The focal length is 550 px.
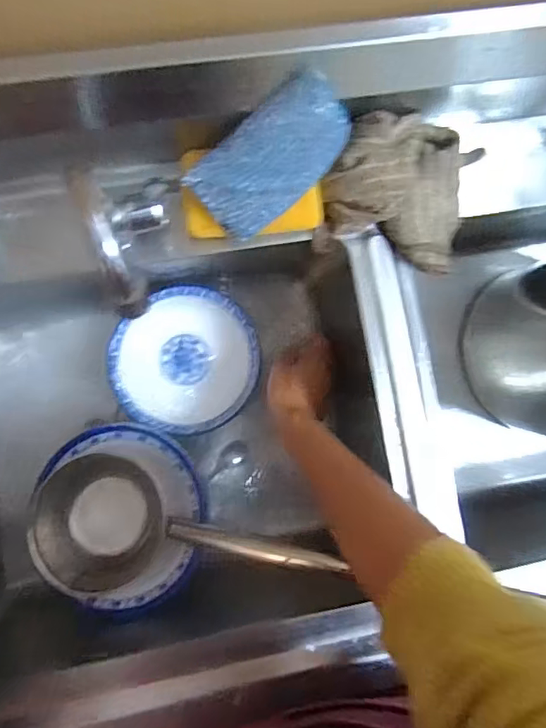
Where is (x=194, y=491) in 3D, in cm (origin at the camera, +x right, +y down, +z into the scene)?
(-7.7, 12.3, 54.5)

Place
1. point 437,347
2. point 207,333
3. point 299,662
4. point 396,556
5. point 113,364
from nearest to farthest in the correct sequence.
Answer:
point 396,556 → point 299,662 → point 113,364 → point 207,333 → point 437,347

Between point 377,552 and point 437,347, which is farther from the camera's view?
point 437,347

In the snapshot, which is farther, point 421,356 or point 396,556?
point 421,356

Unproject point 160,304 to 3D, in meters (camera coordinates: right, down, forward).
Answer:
(-0.130, -0.070, 0.623)

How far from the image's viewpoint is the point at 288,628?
1.588 ft

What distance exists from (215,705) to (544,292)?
0.549m

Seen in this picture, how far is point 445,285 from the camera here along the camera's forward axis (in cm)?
69.9

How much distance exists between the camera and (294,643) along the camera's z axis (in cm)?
47.8

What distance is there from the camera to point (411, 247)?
0.466 m

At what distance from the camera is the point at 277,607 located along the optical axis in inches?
21.78

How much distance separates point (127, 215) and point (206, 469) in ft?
1.089

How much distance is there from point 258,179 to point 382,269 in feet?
0.457

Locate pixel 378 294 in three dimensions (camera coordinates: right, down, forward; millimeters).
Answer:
(91, -61, 474)

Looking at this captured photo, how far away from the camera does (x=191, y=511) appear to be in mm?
538

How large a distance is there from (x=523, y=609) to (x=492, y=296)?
468mm

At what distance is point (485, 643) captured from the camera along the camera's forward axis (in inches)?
10.61

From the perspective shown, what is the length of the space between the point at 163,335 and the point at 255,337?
111mm

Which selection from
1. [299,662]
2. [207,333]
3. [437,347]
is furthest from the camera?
[437,347]

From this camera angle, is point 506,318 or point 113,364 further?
point 506,318

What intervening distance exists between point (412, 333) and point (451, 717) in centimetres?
29.2

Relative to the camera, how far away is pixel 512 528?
681 millimetres

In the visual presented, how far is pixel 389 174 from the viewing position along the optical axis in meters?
0.418
